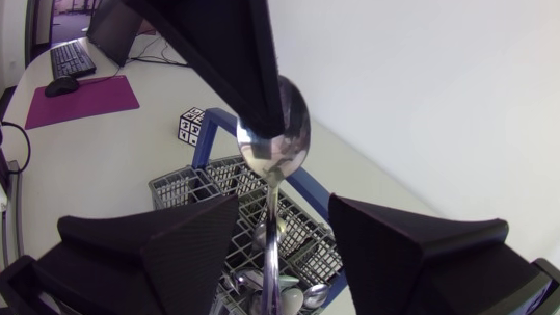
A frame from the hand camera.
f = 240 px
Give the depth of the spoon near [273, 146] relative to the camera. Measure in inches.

about 4.1 inches

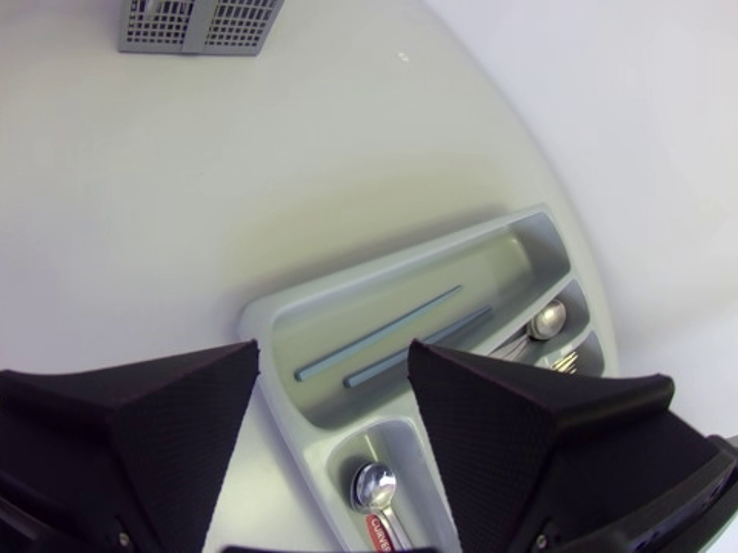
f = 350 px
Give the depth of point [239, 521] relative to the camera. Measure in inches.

about 6.2 inches

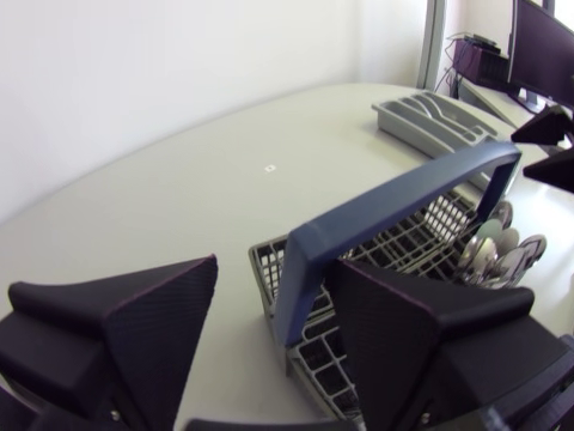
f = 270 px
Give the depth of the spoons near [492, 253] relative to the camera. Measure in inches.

about 6.9 inches

